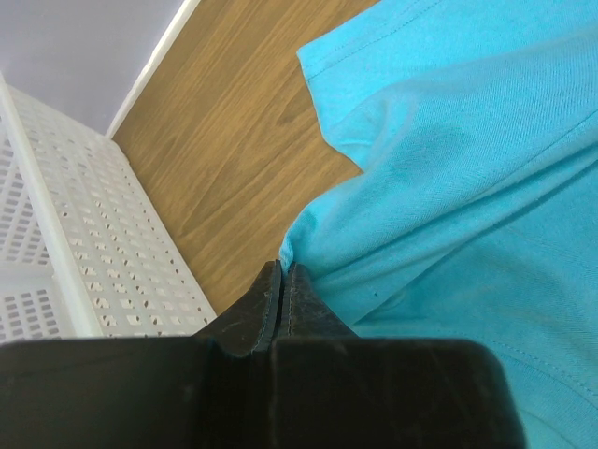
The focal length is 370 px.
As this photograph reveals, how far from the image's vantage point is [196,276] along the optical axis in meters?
0.270

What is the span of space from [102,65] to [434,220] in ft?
1.039

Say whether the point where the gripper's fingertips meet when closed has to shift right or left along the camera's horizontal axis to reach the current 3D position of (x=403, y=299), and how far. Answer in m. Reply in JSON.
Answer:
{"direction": "right", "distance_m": 0.053}

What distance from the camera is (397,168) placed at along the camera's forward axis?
0.505 feet

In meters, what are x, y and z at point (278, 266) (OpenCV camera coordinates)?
(-0.008, 0.013, 0.135)

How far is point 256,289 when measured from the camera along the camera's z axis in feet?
0.360

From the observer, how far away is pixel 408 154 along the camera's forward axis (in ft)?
0.501

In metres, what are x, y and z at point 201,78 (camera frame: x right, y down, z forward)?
(-0.076, -0.115, 0.276)

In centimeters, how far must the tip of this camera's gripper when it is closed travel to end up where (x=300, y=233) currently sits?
2.3

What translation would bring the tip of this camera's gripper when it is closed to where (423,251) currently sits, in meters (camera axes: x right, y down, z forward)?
(0.057, -0.007, 0.003)

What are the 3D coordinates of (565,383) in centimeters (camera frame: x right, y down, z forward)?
(9.8, 5.7, 13.5)

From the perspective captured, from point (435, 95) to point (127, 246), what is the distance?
18.8 centimetres

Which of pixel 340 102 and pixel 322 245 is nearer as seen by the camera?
pixel 322 245

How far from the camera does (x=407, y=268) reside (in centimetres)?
15.9

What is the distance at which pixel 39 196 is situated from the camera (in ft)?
0.598

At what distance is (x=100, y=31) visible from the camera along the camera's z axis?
29.3 cm

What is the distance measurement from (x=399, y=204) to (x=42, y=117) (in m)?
0.256

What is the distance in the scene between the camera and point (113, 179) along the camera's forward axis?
0.895 ft

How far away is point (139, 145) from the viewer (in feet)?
1.067

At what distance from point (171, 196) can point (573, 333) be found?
267 mm

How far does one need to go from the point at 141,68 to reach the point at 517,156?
32.6cm

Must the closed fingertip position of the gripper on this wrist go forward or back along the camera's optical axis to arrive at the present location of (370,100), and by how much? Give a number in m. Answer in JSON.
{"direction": "forward", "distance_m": 0.037}

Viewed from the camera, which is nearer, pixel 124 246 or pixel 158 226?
pixel 124 246

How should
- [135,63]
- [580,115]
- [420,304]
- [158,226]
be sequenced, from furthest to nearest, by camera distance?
[135,63]
[158,226]
[420,304]
[580,115]

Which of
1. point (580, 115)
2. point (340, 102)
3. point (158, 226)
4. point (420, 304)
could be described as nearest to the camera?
point (580, 115)

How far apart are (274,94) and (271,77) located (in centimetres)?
1.2

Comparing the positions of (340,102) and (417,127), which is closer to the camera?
(417,127)
